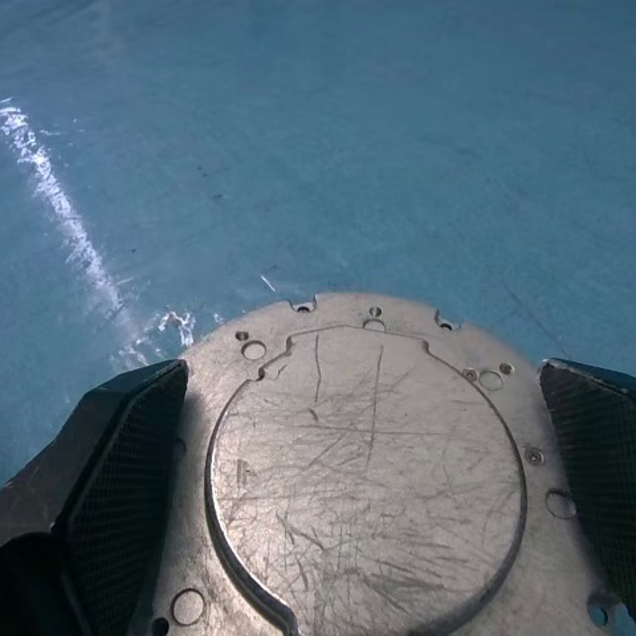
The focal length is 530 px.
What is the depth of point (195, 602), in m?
0.077
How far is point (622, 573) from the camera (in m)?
0.074
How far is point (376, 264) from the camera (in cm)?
19.2
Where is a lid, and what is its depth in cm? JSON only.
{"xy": [362, 464], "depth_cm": 8.6}
